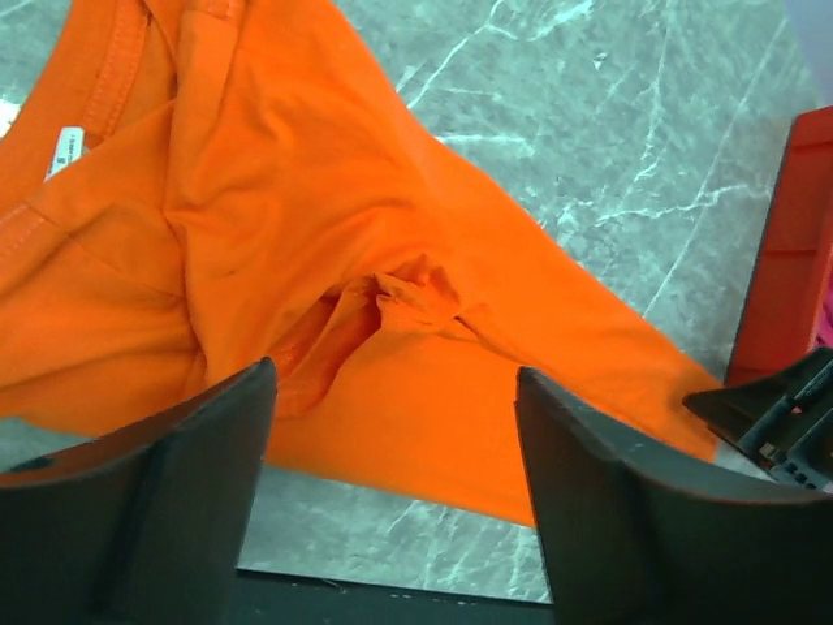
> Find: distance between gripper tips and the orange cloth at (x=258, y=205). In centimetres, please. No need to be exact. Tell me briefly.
Distance is 13 centimetres.
